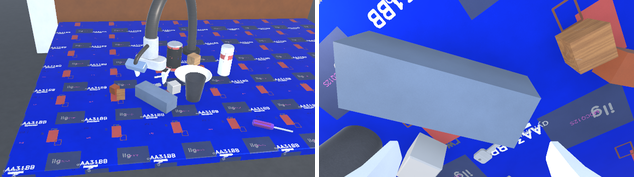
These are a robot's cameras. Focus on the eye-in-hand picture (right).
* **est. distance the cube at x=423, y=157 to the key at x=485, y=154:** 0.080 m.
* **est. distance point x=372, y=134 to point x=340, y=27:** 0.125 m.
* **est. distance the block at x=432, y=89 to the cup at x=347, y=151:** 0.122 m.
